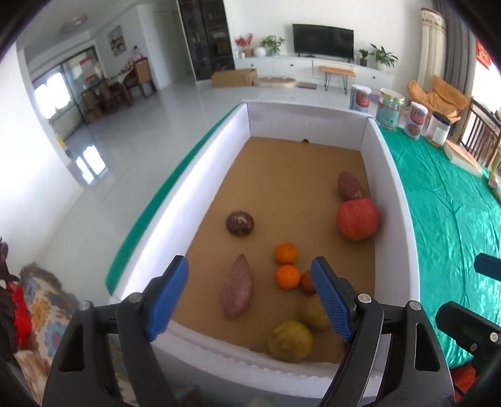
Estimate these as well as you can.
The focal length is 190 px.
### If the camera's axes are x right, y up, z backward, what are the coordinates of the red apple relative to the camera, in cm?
(14.1, -1.6, -22.0)

